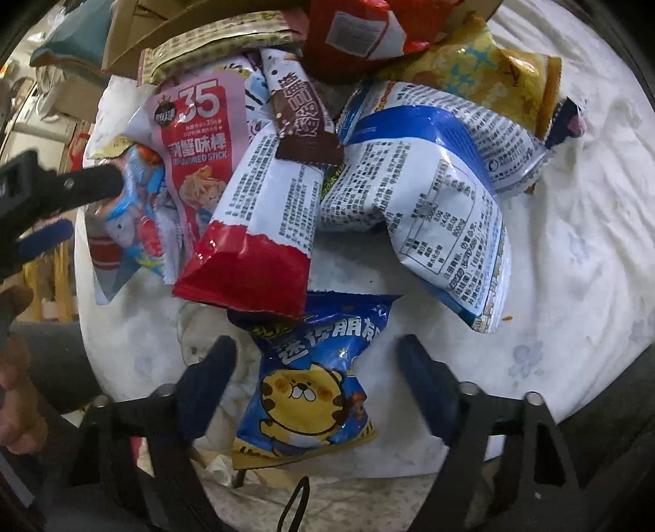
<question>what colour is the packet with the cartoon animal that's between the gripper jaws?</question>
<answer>It's mostly blue.</answer>
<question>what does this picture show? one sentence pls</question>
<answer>A gripper's two black jaws are on either side of a small packet with a cartoon animal on it, with a pile of other snack packets behind it on a pale, patterned cloth.</answer>
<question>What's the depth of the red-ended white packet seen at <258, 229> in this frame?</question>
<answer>7.8 centimetres or so.</answer>
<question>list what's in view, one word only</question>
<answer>Snacks</answer>
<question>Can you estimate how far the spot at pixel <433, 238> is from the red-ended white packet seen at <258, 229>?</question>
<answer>Straight line: 5.5 centimetres.</answer>
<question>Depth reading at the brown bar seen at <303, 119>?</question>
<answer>Close to 8.9 centimetres.</answer>
